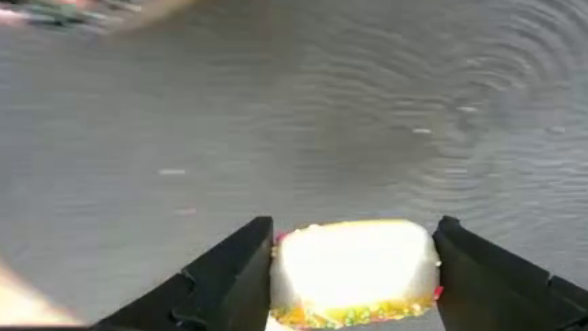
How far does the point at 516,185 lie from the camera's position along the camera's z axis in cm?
15.6

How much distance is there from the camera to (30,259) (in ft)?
0.583

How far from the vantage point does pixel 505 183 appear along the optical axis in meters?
0.156

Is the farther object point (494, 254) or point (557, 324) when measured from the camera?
point (494, 254)

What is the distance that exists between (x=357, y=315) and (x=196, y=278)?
3.7 centimetres

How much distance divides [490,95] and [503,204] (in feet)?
0.156

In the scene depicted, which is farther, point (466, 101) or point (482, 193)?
point (482, 193)

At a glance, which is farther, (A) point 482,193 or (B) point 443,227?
(A) point 482,193

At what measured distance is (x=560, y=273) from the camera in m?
0.184

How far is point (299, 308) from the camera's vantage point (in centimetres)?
9.1

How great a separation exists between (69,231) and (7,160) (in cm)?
3.4

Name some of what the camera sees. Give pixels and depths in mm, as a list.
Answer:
- small yellow-sprinkled donut (353,273): 90 mm

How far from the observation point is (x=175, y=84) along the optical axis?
0.442 ft

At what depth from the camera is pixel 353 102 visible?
5.43 inches

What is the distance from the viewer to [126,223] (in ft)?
0.546

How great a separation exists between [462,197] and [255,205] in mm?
76

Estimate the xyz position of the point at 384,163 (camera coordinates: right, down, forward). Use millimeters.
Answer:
(32, -1, 151)

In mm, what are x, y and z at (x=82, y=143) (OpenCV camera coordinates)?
(-69, -7, 147)
